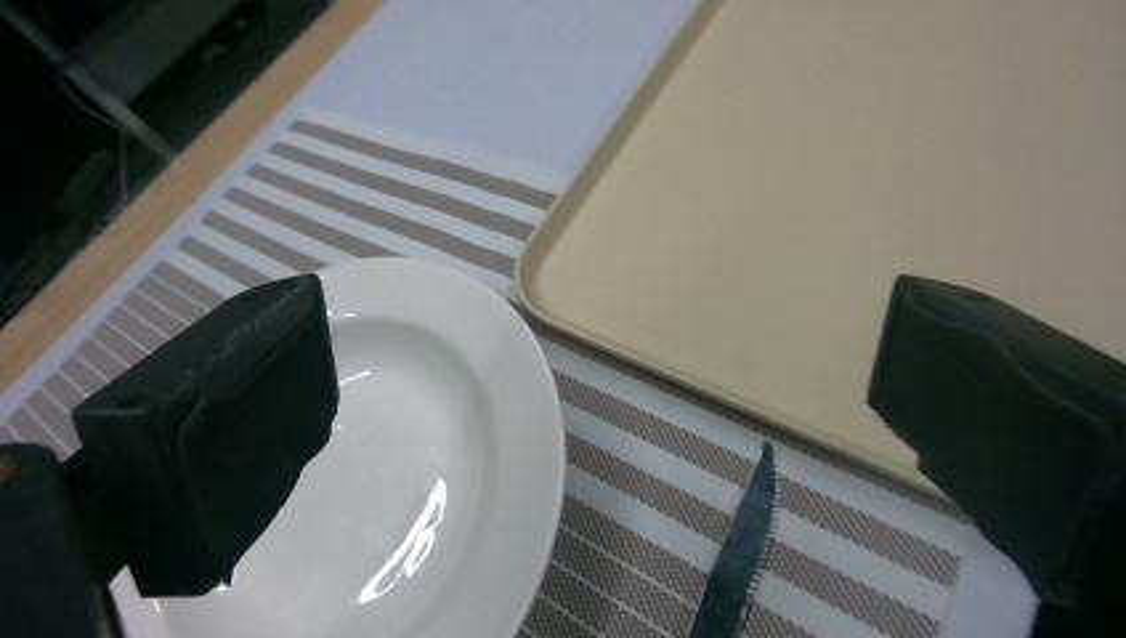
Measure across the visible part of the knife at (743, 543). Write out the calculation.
True size: about 1.5 cm
Edges: (725, 537), (767, 552)
Apparent size = sqrt((767 - 725)^2 + (552 - 537)^2) = 45 px
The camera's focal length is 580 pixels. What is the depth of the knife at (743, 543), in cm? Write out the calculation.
Depth = focal length * true size / apparent size = 580 * 1.5 / 45 = 19.3 cm
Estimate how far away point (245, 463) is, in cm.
6.9
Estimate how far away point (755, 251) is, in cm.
26.9
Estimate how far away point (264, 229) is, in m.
0.37
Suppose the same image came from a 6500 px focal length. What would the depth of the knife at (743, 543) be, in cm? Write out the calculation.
Depth = focal length * true size / apparent size = 6500 * 1.5 / 45 = 216.7 cm
